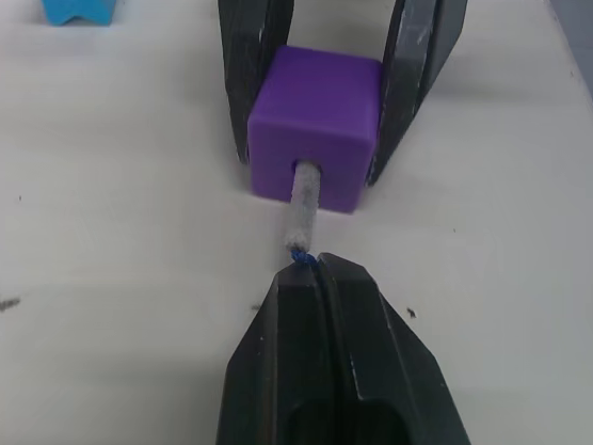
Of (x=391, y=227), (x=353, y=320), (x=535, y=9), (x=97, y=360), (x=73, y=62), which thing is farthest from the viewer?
(x=535, y=9)

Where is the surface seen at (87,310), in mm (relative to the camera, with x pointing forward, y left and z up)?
(95, 49, -20)

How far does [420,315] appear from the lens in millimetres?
99

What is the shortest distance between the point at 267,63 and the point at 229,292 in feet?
0.185

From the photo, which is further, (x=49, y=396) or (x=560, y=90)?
(x=560, y=90)

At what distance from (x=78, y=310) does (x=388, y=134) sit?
3.32 inches

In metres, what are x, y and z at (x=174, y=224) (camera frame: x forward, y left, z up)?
(0.109, 0.032, -0.001)

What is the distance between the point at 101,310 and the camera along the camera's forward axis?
96 mm

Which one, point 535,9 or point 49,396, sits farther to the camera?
point 535,9

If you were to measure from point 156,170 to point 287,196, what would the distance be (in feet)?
0.126

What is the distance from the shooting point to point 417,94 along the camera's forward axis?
0.326ft

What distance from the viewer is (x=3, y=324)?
3.64 inches

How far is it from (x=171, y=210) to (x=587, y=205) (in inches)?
4.56

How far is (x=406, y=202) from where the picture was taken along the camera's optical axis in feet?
0.384

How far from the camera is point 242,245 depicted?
10.7 centimetres

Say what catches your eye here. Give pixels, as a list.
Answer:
- lace [302,256]

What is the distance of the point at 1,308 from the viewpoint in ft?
0.310

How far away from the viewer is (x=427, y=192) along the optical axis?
119 mm
